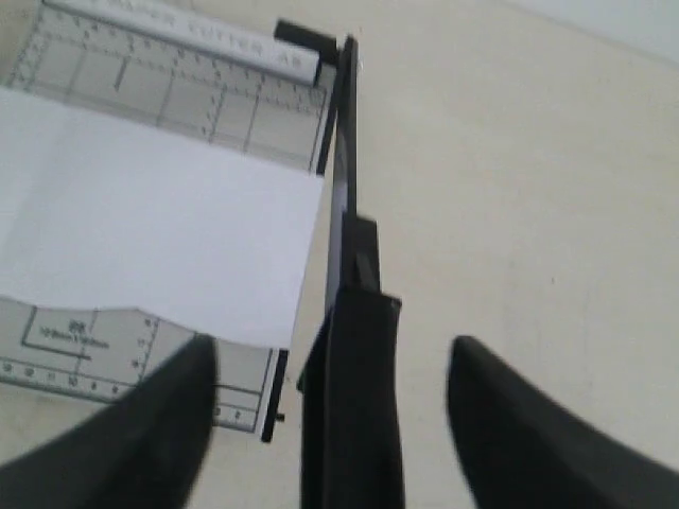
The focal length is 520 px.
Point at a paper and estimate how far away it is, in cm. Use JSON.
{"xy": [125, 214], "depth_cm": 28.1}
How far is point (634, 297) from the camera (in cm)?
38.2
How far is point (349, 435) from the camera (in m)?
0.125
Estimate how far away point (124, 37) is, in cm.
31.2
